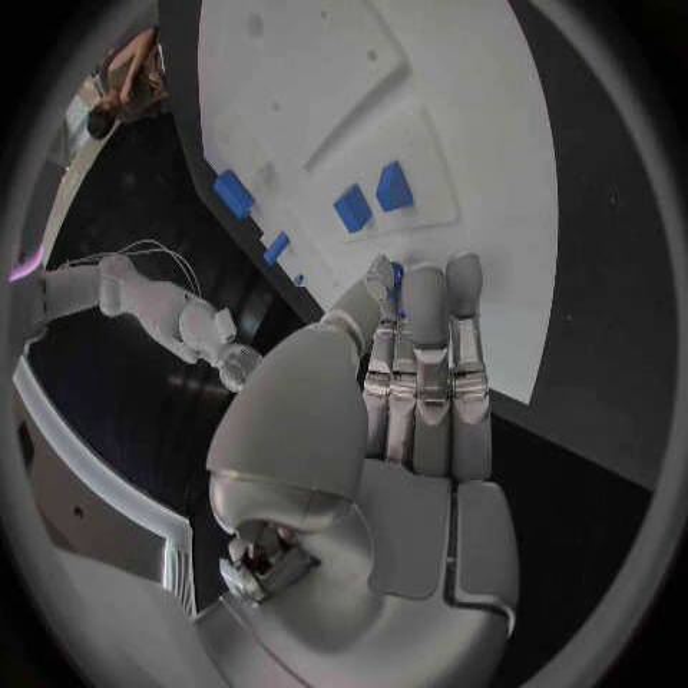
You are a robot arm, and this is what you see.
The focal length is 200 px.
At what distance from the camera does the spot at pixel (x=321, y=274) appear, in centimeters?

approximately 25.5cm

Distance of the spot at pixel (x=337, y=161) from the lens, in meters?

approximately 0.108m

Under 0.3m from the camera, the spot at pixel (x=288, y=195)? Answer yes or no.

yes

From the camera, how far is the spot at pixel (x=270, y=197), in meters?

approximately 0.201m

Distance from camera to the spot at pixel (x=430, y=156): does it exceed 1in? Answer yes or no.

yes

